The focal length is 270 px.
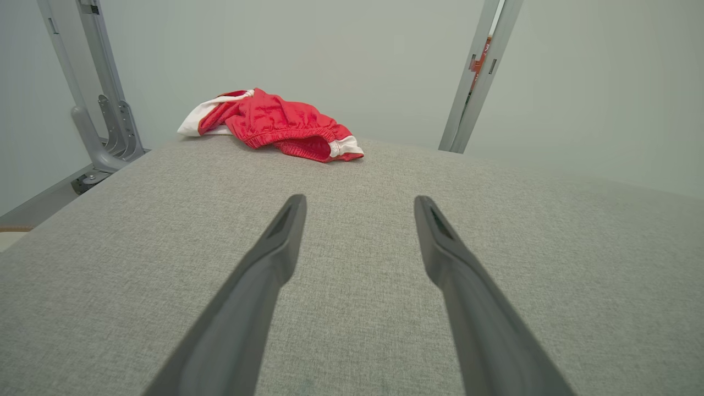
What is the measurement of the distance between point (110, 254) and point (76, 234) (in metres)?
0.052

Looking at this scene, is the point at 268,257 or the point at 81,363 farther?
the point at 81,363

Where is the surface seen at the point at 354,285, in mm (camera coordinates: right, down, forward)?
(3, 77, 215)

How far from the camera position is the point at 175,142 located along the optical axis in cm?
40.5

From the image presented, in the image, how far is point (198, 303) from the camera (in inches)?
7.53

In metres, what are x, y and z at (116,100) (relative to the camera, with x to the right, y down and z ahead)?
(-0.719, -0.272, 0.793)

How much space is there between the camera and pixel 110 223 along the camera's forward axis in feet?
0.800

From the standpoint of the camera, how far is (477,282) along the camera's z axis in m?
0.069

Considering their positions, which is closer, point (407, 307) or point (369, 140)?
point (407, 307)

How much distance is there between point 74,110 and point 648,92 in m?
1.489

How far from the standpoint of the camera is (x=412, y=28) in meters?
0.622

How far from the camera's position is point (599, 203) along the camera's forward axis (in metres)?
0.365

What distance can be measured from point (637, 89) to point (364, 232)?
2.730ft

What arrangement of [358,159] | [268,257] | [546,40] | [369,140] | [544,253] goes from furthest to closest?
[546,40] > [369,140] > [358,159] > [544,253] > [268,257]

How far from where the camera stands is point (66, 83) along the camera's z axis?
0.661m

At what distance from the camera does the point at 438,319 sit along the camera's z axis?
20.0cm

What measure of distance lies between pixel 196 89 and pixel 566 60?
0.969m

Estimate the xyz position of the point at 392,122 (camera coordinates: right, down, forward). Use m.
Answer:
(0.116, -0.188, 0.749)

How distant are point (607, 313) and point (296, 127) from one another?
1.252 ft

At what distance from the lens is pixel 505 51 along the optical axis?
2.047 ft

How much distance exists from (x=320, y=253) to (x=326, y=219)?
0.143 feet

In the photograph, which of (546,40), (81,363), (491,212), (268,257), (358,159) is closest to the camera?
(268,257)

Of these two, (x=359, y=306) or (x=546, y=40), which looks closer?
(x=359, y=306)
